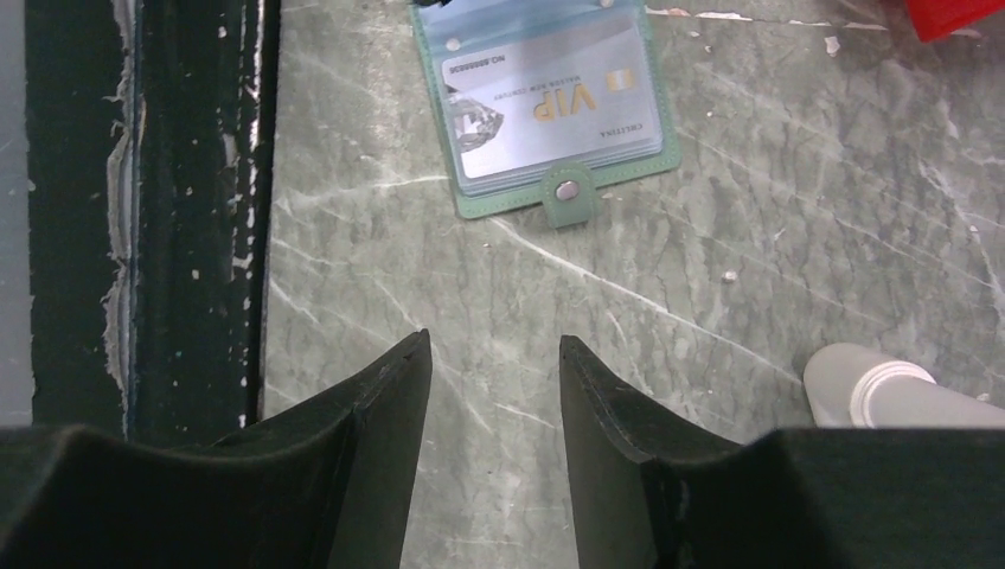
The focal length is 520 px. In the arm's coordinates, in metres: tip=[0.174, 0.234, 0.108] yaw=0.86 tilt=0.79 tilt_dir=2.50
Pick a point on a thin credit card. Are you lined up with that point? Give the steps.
Thin credit card: pixel (549, 101)
Going straight down, the gripper lands at: (515, 304)
Offset right in the picture ≈ 0.016 m
Offset up in the picture ≈ 0.092 m
Picture right, in the arm's axes = (cos(yaw), sin(yaw)) = (cos(0.86), sin(0.86)) = (0.652, 0.758)
Picture up, in the arm's axes = (-sin(yaw), cos(yaw)) = (-0.758, 0.652)
Move = offset right · picture right + offset up · picture up = 0.016 · (0.652, 0.758) + 0.092 · (-0.758, 0.652) = (-0.059, 0.072) m
New position = tip + move = (0.174, 0.234) + (-0.059, 0.072) = (0.115, 0.306) m
Distance to move = √((-0.059)² + 0.072²) = 0.093 m
Lined up (within 0.02 m)? 0.093 ≥ 0.02, so no
